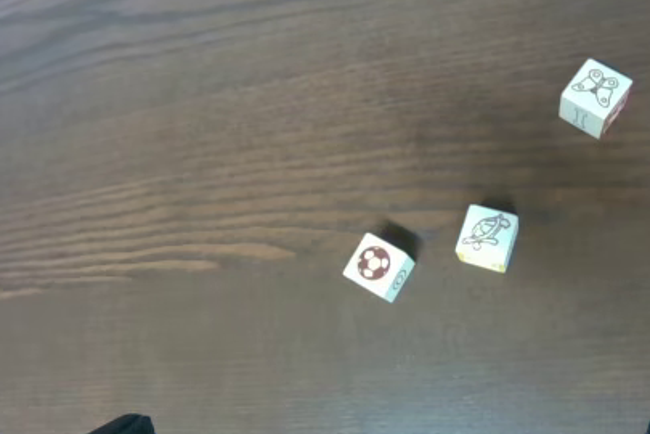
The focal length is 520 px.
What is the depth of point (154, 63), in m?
0.436
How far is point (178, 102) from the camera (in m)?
0.421
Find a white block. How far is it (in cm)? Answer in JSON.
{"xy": [379, 267], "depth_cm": 31.6}
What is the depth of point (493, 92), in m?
0.356
